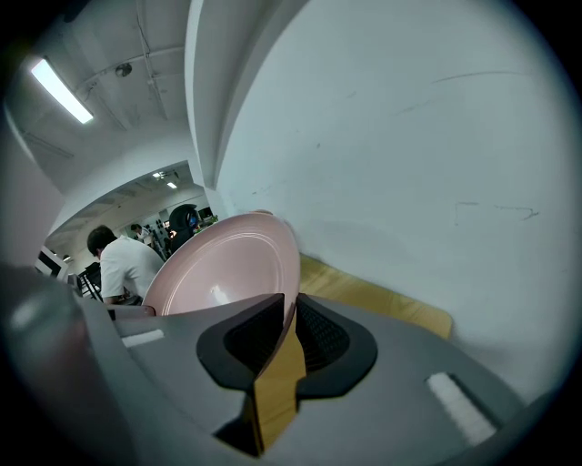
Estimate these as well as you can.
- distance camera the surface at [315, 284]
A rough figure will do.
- about 30 cm
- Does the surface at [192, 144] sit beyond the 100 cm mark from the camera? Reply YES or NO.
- YES
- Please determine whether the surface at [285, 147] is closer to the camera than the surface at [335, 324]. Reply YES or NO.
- NO
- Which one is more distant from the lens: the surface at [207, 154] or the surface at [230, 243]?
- the surface at [207, 154]
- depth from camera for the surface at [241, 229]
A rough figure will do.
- about 19 cm
